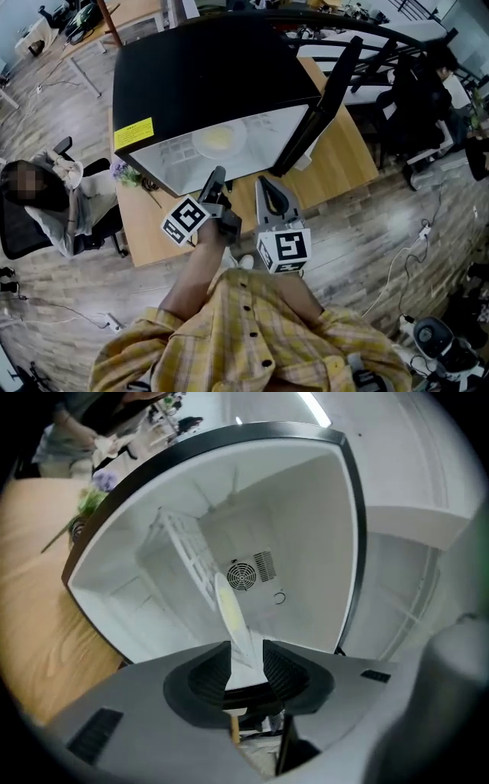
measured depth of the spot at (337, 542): 12.3 cm
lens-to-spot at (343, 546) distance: 11.8 cm
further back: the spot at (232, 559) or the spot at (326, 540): the spot at (232, 559)
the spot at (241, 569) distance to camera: 30.4 cm
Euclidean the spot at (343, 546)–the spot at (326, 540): 2.9 cm
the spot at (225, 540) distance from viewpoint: 27.4 cm
